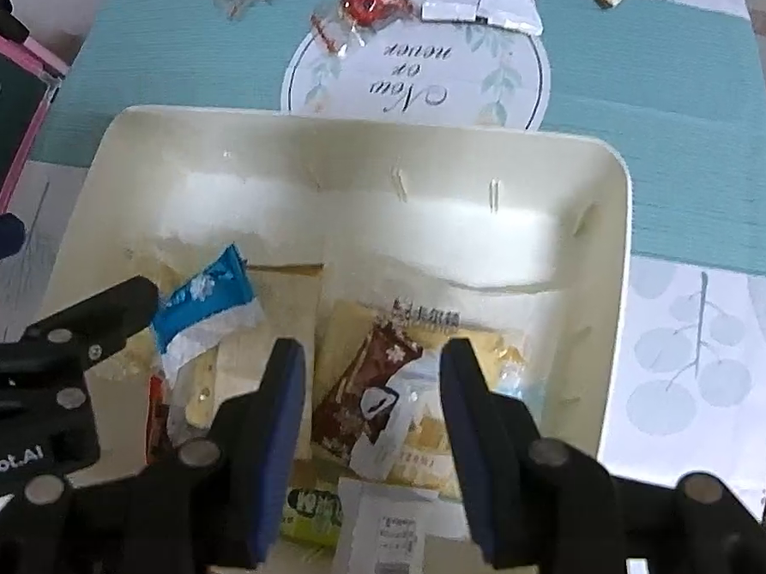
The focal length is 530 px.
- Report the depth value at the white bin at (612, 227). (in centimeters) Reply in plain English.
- In camera coordinates, the white bin at (612, 227) has a depth of 23.9 centimeters.
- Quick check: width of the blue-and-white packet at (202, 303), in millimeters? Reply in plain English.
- The real width of the blue-and-white packet at (202, 303) is roughly 38 millimeters.
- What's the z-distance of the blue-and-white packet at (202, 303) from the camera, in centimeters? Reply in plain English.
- The depth of the blue-and-white packet at (202, 303) is 27.3 centimeters.
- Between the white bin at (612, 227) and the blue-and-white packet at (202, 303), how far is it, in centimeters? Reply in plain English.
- Measured point to point, the blue-and-white packet at (202, 303) and the white bin at (612, 227) are 21.8 centimeters apart.
